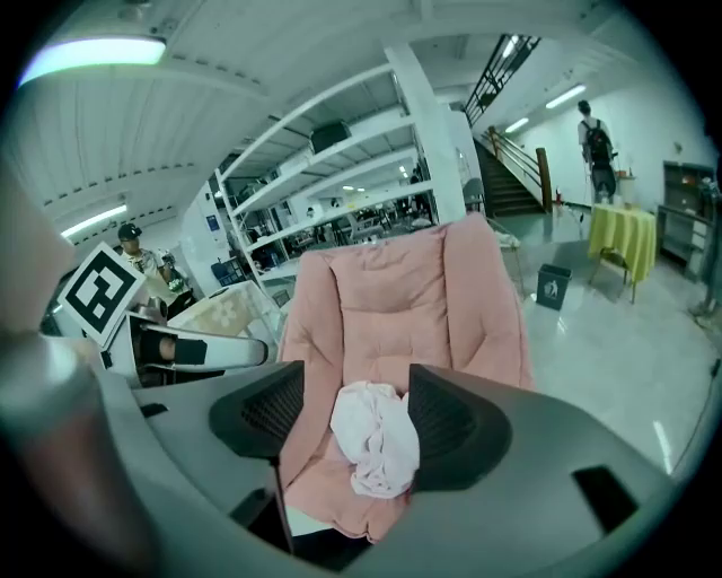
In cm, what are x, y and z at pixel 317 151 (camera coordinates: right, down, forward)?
(-29.8, -93.2, 101.0)

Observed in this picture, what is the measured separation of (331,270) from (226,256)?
4996 mm

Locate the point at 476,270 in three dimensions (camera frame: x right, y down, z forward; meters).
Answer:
(0.271, -0.031, 0.350)

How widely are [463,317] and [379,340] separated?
0.812 ft

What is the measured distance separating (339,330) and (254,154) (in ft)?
5.697

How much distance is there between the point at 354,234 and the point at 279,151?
1.373 m

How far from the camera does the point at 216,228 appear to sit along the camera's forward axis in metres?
3.753

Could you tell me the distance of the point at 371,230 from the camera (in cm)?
231.9

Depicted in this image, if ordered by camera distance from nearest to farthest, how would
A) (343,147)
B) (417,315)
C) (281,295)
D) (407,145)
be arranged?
(417,315) < (343,147) < (407,145) < (281,295)

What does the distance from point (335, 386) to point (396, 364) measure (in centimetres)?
20.1

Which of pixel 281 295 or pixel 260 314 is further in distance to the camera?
pixel 281 295

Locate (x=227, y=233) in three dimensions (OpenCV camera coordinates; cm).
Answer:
(-382.7, -146.4, 409.7)

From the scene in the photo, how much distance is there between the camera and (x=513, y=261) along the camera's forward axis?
1003mm

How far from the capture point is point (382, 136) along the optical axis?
0.910m

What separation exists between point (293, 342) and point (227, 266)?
4.795 meters

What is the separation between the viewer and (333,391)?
46.5 centimetres

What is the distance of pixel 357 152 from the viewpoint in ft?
3.745

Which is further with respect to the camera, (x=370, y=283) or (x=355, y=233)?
(x=355, y=233)

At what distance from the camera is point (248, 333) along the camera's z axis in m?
1.160

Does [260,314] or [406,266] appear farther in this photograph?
[260,314]

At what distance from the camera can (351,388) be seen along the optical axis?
459 mm

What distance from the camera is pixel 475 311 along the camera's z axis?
13.36 inches

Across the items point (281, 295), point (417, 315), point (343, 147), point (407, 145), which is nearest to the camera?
point (417, 315)
